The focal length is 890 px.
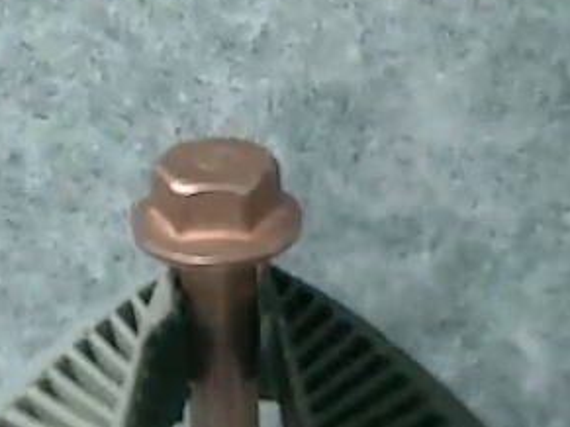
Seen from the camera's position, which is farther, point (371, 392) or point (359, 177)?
point (359, 177)

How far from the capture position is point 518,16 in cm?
17.8

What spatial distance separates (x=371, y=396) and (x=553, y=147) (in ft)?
0.30

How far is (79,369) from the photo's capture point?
0.352ft

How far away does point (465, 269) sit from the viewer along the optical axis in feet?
0.57

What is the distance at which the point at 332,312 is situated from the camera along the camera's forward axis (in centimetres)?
11.7

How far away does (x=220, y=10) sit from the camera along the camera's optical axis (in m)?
0.18

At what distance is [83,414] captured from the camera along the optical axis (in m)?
0.10

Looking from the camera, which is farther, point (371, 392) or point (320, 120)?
point (320, 120)

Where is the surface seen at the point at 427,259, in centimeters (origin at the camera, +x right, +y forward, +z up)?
(2.8, 17.3, -0.9)

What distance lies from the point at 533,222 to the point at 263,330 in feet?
0.24

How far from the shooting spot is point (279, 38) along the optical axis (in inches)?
6.94

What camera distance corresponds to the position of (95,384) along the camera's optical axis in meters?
0.10

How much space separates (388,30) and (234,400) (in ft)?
0.28

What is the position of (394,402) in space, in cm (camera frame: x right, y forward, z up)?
(1.2, 9.9, -2.1)

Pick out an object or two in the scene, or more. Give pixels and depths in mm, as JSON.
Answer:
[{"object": "copper hex-head bolt", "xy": [218, 212], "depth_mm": 111}]
